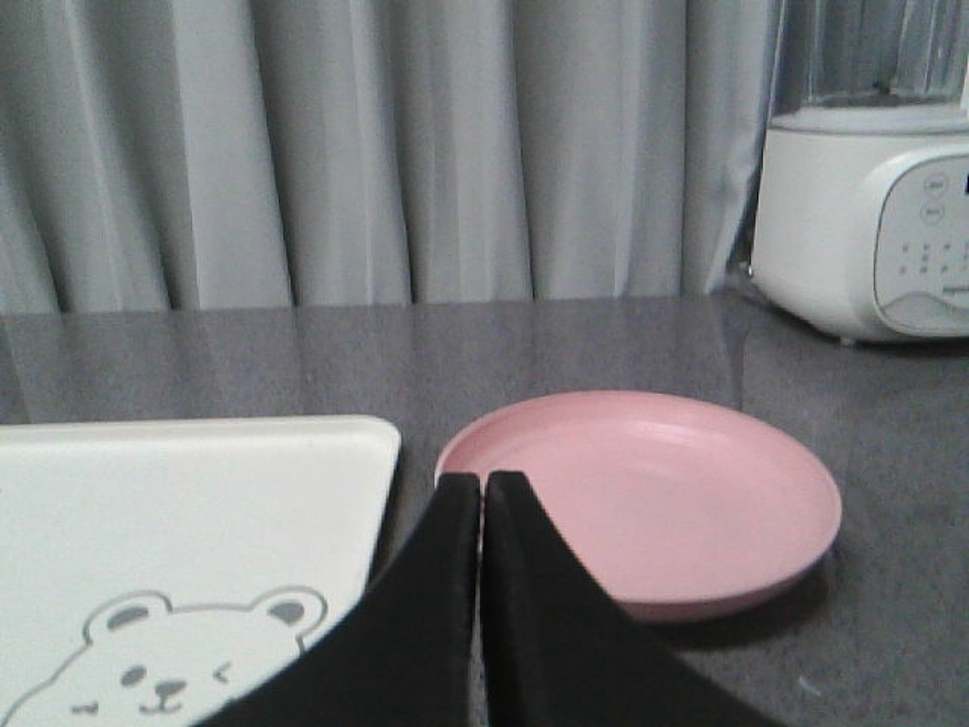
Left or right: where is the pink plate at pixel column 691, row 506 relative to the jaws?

right

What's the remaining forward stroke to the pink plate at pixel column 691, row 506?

approx. 23.4 centimeters

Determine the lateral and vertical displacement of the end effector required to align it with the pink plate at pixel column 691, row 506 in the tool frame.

right by 11.1 centimeters; down by 15.2 centimeters

